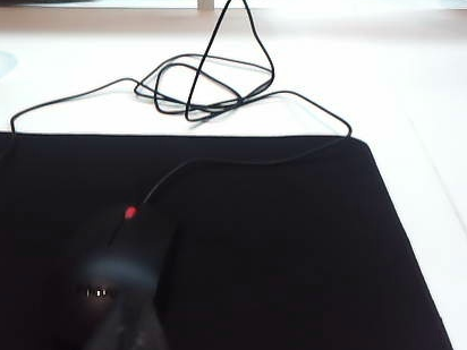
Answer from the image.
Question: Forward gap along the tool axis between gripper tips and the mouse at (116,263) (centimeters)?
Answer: 12.7 cm.

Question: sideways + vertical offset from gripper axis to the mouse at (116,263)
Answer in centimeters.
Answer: Left: 2.9 cm, down: 12.2 cm.

